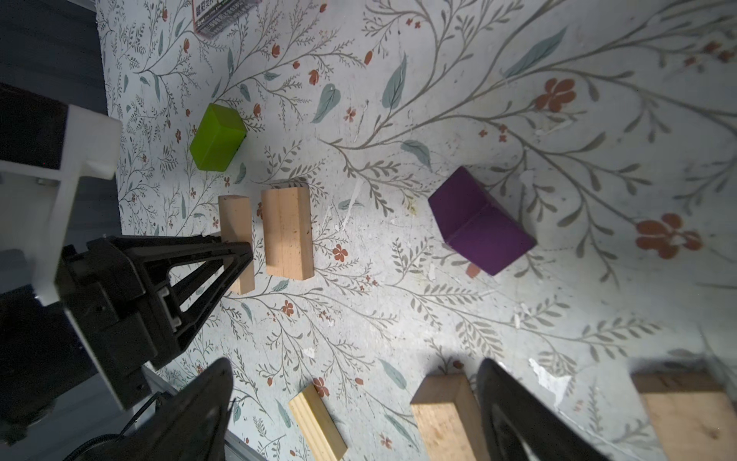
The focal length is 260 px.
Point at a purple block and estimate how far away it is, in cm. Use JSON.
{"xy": [480, 231], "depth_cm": 13.1}
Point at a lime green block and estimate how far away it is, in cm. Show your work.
Position in the image: (221, 131)
Edges: (204, 170), (232, 108)
Span in the image = √((232 - 204)² + (170 - 108)²) = 68 px
Real span ≈ 6.8 cm
Depth = focal length × real span / span in the image = 260 × 6.8 / 68 = 26.0 cm
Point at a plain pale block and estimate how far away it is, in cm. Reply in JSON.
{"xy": [288, 226], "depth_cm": 22.4}
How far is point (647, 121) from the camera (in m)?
0.112
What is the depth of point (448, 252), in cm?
16.5
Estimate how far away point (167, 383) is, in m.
0.458
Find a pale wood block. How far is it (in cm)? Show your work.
Position in the image: (308, 408)
Edges: (303, 434), (331, 418)
Span in the image = √((331 - 303)² + (434 - 418)²) = 32 px
Real span ≈ 3.0 cm
Depth = focal length × real span / span in the image = 260 × 3.0 / 32 = 24.4 cm
